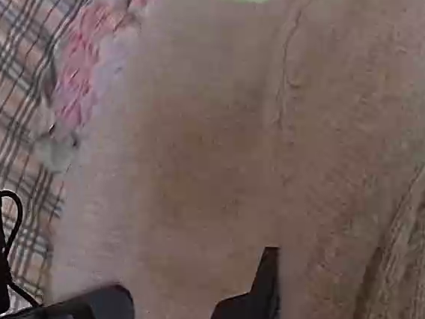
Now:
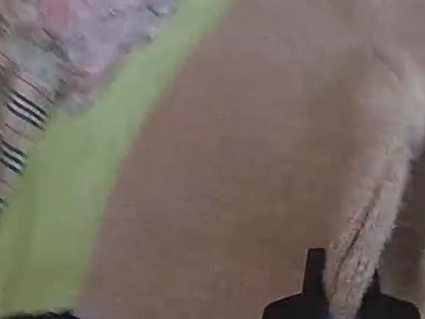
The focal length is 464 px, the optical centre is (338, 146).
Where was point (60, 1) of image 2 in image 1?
[70, 100]
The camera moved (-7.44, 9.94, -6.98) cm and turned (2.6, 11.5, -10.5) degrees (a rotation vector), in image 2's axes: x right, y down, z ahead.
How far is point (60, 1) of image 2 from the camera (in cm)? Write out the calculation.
In image 1: (70, 100)
Lens distortion: too large to triangulate
Depth ≈ 61.6 cm
